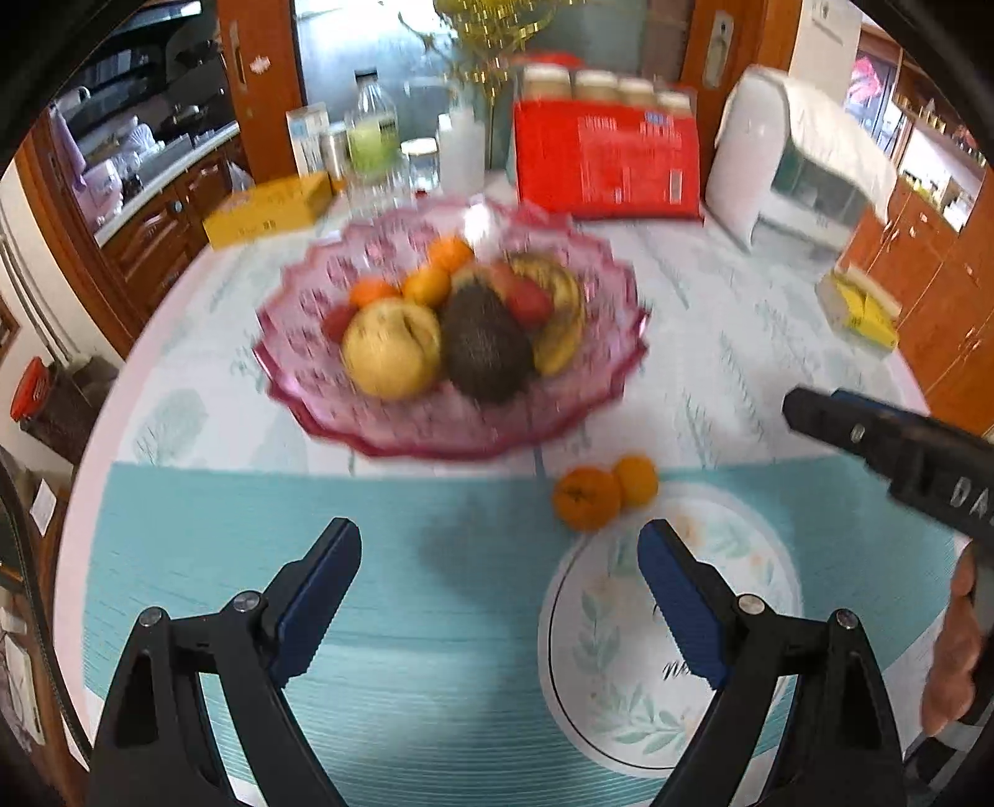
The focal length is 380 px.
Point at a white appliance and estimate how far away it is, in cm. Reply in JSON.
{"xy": [771, 180], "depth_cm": 32.6}
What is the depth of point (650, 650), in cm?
18.8
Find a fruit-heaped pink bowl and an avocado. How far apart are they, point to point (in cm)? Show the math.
Fruit-heaped pink bowl: at (440, 424), depth ≈ 23.7 cm
Avocado: at (488, 362), depth ≈ 22.5 cm
Offset in the image plane ≈ 4.7 cm
Depth offset = 23.7 - 22.5 = 1.2 cm
Total distance = sqrt(offset in the image plane^2 + depth offset^2) = sqrt(4.7^2 + 1.2^2) = 4.9 cm
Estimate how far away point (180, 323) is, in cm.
32.9
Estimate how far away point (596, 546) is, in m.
0.225
